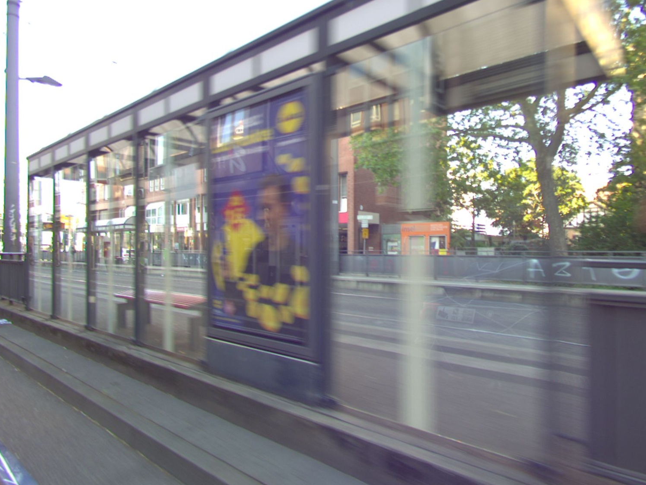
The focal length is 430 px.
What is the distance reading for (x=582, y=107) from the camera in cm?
182

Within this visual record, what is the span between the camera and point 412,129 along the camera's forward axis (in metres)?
2.34

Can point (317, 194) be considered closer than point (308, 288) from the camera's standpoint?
Yes

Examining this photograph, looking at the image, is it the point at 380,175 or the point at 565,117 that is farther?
the point at 380,175

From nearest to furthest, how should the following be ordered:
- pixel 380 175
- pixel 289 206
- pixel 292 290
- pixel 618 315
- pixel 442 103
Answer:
pixel 442 103, pixel 380 175, pixel 289 206, pixel 618 315, pixel 292 290

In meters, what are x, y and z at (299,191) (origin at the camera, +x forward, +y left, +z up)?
(2.94, 0.15, 0.34)

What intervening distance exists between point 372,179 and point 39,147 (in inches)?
248

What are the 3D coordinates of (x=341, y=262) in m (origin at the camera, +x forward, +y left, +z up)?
(2.75, -0.12, -0.13)

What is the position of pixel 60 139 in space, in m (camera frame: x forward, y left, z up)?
(6.20, 3.70, 1.41)

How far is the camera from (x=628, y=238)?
18.7 meters

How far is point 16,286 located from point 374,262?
7.82 meters

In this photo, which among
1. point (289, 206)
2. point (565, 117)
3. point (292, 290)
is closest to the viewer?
point (565, 117)

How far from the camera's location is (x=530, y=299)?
9.86 meters

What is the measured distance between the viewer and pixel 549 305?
9598 millimetres

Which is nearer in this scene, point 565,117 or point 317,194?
point 565,117

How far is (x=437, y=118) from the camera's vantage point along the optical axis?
7.36 feet

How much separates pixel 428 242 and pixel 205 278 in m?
17.9

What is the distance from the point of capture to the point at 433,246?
7.45ft

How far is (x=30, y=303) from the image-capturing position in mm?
7436

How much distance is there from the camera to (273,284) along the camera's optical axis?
16.0 meters

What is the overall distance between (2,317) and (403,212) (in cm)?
830

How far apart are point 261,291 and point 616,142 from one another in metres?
17.3

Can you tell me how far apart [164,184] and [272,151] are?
5.18 ft
